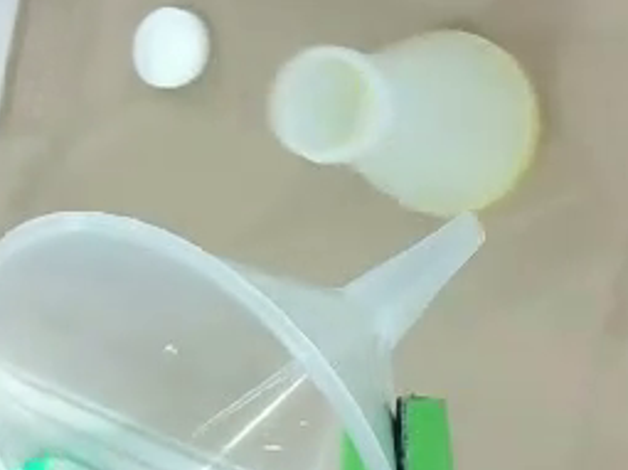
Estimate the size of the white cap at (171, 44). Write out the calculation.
Physical size: about 5.4 cm
Opposite edges: (171, 8), (171, 87)
Size in the image = 87 - 8 = 79 px
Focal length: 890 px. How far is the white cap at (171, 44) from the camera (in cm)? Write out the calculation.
Distance = focal length * physical size / size in the image = 890 * 5.4 / 79 = 60.8 cm
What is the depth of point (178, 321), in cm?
16.4
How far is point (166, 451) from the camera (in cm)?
17.1
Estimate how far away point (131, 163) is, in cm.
60.8
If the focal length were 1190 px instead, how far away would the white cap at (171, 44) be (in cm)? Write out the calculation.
Distance = focal length * physical size / size in the image = 1190 * 5.4 / 79 = 81.3 cm
